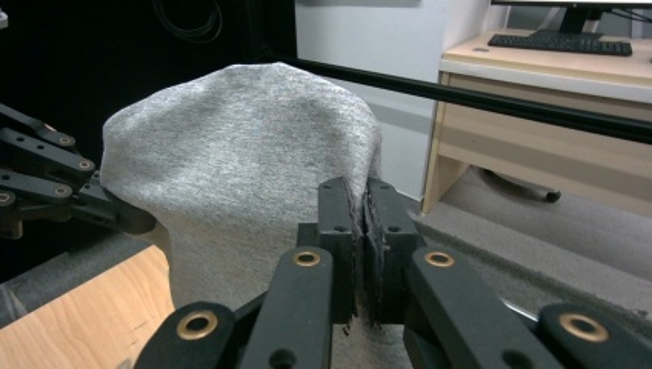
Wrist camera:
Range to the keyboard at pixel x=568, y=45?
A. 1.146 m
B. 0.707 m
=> A. 1.146 m
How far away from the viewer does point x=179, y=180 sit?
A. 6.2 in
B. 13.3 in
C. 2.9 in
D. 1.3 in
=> A. 6.2 in
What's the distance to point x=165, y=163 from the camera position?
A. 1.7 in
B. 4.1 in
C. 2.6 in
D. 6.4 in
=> D. 6.4 in
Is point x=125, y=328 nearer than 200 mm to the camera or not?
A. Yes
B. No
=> B. No
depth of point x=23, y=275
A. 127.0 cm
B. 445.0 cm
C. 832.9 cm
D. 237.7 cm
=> A. 127.0 cm
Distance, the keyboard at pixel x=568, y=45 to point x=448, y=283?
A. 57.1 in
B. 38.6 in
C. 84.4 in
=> A. 57.1 in
